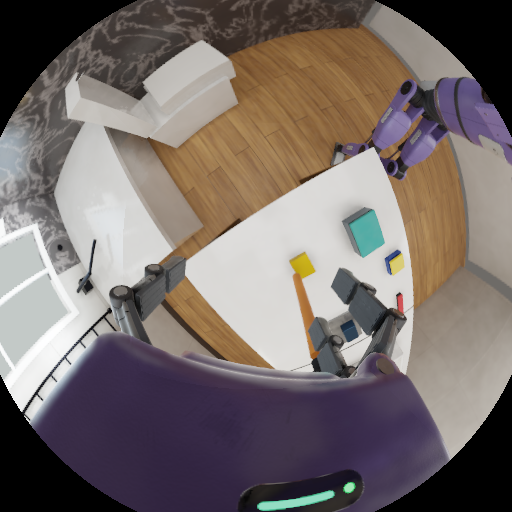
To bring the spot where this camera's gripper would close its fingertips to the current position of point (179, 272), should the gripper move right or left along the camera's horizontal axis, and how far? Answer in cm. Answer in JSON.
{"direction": "left", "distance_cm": 6.2}

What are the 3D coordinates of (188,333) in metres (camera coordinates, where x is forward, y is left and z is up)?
(1.637, 0.743, -0.853)

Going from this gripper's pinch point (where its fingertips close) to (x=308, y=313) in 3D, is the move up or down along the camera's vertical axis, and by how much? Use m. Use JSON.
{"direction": "down", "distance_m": 0.069}

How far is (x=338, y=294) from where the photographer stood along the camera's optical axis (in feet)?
0.409

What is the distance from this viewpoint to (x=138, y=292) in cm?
7.7

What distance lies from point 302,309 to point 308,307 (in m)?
0.011

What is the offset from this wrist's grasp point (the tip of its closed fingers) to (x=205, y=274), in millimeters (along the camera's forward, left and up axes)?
(335, 148, -27)

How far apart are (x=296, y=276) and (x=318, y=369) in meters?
0.252

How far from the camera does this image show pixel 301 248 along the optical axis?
43.1cm

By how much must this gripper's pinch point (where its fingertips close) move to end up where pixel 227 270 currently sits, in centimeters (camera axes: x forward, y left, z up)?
(32.5, 8.0, -1.3)

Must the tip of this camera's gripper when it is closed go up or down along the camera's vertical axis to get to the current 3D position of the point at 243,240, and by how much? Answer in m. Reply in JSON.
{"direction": "up", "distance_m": 0.067}

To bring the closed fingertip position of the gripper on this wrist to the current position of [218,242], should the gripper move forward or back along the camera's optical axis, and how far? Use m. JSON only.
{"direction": "forward", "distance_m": 0.297}

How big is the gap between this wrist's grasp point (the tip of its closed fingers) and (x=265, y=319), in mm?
420

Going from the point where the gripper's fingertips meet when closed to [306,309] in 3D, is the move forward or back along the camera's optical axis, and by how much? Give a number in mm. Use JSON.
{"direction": "forward", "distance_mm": 130}

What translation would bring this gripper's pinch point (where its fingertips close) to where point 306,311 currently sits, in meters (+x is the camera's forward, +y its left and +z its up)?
(0.125, -0.085, -0.067)

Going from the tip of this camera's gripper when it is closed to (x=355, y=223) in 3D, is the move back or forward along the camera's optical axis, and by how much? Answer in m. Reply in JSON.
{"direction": "forward", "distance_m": 0.201}

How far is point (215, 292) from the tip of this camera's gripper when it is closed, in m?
0.385

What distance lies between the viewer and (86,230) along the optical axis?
77.1 cm

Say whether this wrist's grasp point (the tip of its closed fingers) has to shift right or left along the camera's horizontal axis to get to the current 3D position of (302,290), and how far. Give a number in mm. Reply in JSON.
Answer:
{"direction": "right", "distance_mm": 94}
